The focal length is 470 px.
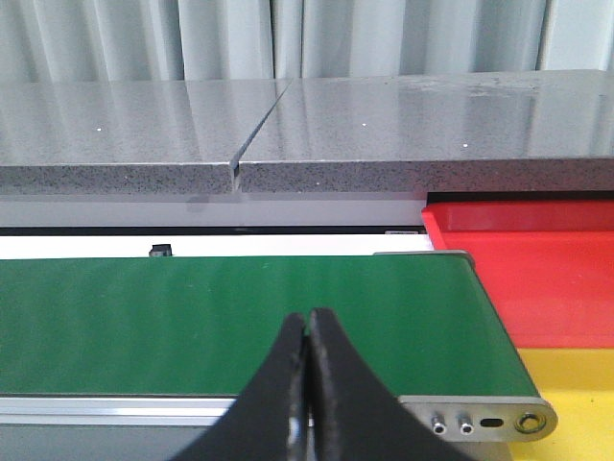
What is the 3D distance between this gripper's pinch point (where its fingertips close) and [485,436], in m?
0.181

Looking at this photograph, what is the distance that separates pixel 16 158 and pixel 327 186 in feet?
1.241

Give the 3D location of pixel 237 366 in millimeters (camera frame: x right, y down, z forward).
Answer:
(-39, 85, 275)

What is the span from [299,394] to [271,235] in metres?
0.499

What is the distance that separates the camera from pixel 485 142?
565 millimetres

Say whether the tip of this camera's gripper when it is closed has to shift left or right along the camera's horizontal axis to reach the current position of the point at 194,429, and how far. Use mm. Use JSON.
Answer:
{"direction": "left", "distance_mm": 64}

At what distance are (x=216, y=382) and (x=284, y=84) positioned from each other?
0.844 m

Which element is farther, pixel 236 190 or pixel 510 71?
pixel 510 71

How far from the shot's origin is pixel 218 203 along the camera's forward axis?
1.864 ft

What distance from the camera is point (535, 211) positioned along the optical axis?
539mm

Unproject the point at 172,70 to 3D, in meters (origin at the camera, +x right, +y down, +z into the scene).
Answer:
(-0.317, -0.357, 1.141)

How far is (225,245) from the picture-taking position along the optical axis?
56.1 centimetres

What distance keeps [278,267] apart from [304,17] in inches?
32.88

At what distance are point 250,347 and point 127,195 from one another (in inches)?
13.71

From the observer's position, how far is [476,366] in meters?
0.267

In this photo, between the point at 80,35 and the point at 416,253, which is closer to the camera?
the point at 416,253

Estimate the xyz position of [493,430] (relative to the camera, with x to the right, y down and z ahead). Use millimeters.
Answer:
(98, 110, 248)

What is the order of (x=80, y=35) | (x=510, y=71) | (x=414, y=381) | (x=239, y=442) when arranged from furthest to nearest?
(x=80, y=35) > (x=510, y=71) > (x=414, y=381) > (x=239, y=442)

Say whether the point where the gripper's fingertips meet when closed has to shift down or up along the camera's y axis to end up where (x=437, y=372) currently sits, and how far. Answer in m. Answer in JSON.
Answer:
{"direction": "down", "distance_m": 0.053}

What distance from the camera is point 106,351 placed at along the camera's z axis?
11.49 inches

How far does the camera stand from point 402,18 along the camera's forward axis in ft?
3.454

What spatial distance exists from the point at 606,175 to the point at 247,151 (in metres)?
0.396

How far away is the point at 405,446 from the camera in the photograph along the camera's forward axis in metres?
0.062

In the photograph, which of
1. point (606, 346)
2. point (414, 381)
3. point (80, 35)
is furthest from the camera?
point (80, 35)

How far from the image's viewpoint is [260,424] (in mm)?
69

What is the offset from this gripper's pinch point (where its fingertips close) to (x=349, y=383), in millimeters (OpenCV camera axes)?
(5, -4, -37)

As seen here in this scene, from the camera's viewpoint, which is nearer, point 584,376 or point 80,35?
point 584,376
